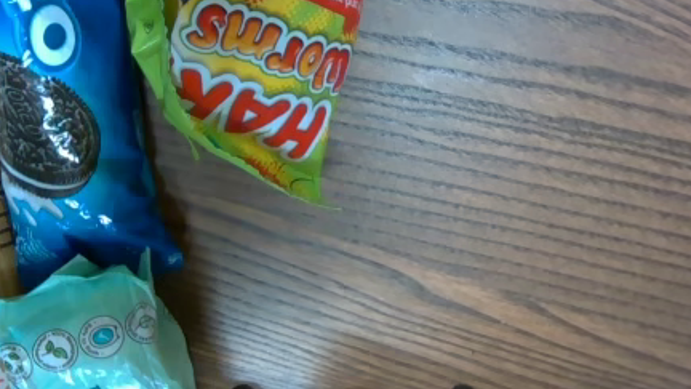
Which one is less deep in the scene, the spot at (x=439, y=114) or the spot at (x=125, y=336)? The spot at (x=125, y=336)
